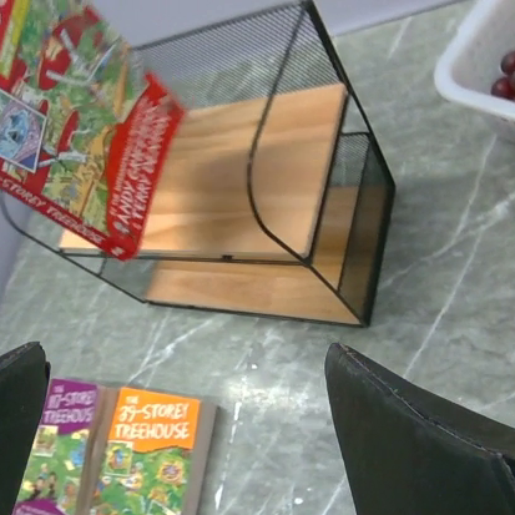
### If I widen the canvas only on the side where the red book at (57,115) lies relative to the gripper, do I extend the left or right edge?
left

### If the red book at (57,115) swapped spots with whatever lies at the centre of the frame, would the red book at (57,115) head right or left?
right

